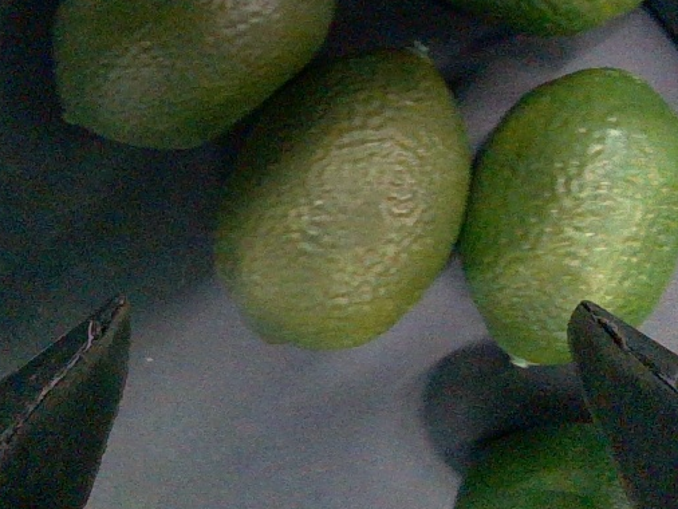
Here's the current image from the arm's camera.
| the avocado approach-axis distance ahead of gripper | 40 millimetres |
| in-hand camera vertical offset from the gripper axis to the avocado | up by 3 millimetres |
